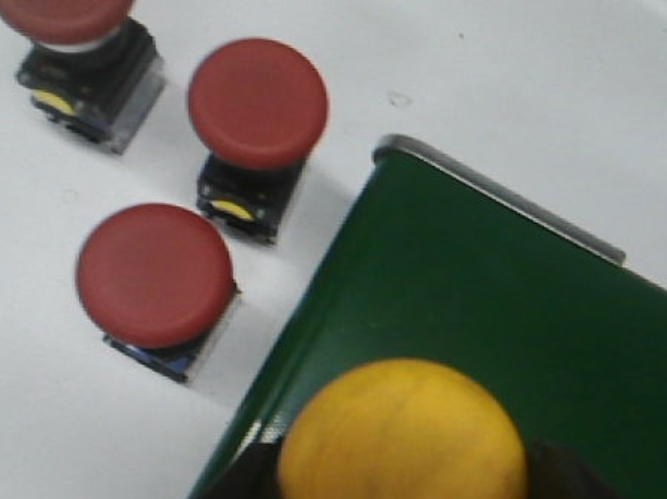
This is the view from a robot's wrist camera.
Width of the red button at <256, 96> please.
Best guess: 3.7 cm.
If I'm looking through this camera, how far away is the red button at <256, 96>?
Close to 20.2 cm.
